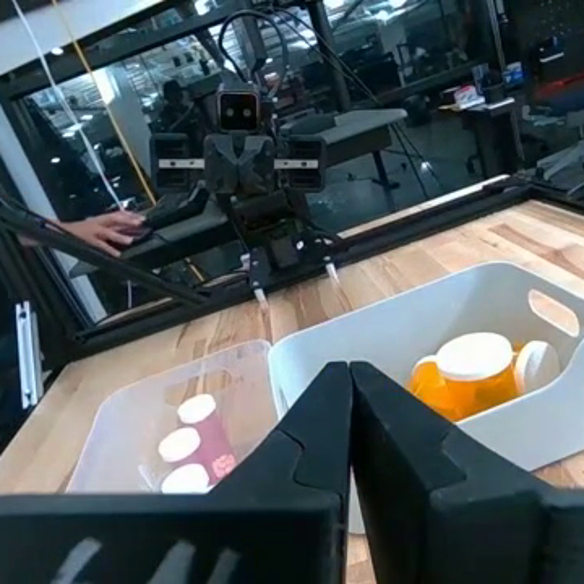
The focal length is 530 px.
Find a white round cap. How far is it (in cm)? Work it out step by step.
Location: (180, 443)
Opposite edges: (161, 453), (198, 435)
Size in pixels = sqrt((198 - 161)**2 + (453 - 435)**2) = 41 px
True size ~ 2.6 cm
Depth = focal length * true size / size in pixels = 530 * 2.6 / 41 = 33.6 cm
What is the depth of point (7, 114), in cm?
343.0
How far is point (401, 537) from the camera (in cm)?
6.9
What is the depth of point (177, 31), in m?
3.363
